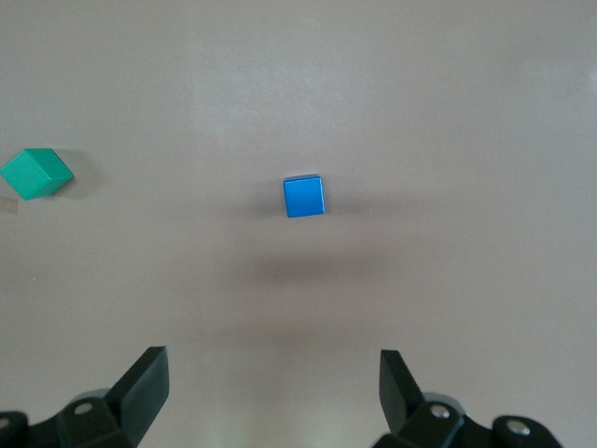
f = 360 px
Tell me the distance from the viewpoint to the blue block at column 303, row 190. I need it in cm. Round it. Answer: I'd estimate 47 cm.
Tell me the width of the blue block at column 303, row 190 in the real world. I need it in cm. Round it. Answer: About 5 cm, judging by the image.
